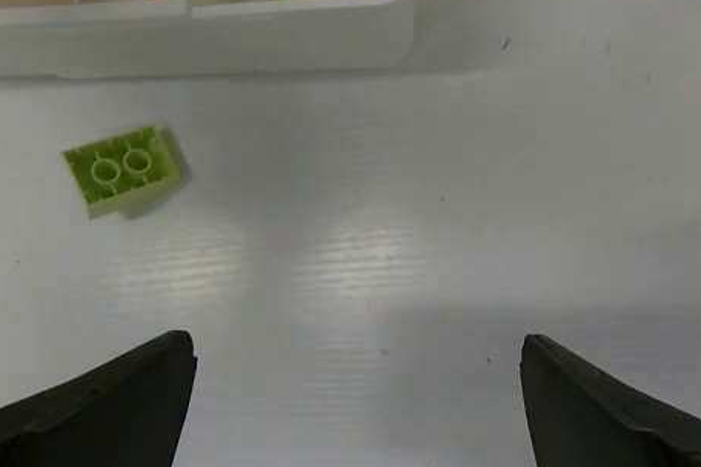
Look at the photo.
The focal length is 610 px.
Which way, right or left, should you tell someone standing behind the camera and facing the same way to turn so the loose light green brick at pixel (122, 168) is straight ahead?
Left.

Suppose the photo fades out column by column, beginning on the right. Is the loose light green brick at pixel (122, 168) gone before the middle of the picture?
No.

